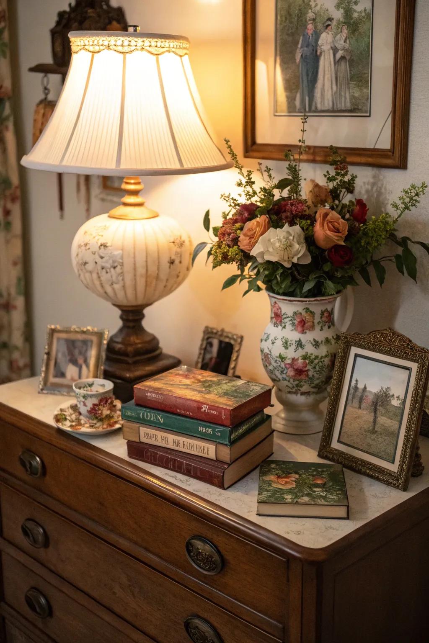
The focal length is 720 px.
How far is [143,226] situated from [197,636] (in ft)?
2.69

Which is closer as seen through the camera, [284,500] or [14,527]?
[284,500]

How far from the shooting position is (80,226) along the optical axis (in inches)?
87.4

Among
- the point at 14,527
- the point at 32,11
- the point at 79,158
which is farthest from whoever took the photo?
the point at 32,11

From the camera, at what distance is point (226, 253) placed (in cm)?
139

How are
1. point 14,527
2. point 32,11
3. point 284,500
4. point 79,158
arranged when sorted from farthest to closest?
point 32,11 → point 14,527 → point 79,158 → point 284,500

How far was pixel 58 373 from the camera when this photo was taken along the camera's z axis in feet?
5.41

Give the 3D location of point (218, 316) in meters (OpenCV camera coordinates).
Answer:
(0.01, -0.01, 1.85)

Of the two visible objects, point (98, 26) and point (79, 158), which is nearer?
point (79, 158)

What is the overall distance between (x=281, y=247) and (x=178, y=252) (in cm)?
38

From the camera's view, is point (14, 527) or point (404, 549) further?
point (14, 527)

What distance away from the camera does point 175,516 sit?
1.24 m

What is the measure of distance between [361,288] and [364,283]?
0.5 inches

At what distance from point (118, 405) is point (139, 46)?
0.72 m

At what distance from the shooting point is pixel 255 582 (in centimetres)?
113

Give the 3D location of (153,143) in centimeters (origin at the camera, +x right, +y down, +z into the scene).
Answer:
(-12, -35, 139)

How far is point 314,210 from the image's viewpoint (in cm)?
136

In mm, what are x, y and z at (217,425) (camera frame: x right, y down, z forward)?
(5, 175, 1210)

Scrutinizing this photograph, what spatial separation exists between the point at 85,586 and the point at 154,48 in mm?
1094

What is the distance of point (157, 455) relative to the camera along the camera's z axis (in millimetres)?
1285

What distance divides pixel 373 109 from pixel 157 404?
27.8 inches

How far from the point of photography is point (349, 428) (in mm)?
1263

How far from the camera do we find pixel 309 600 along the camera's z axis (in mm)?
1046
